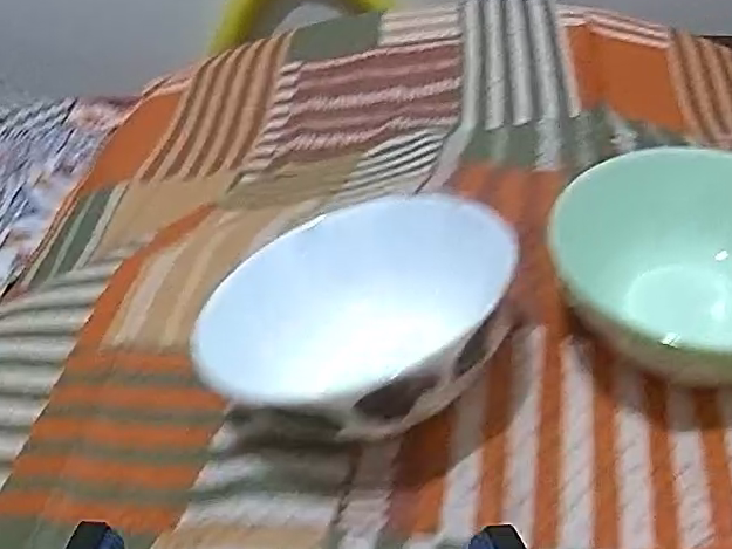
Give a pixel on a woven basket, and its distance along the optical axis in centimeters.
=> No woven basket in view, so I can't say.
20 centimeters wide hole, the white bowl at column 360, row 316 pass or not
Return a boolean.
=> True
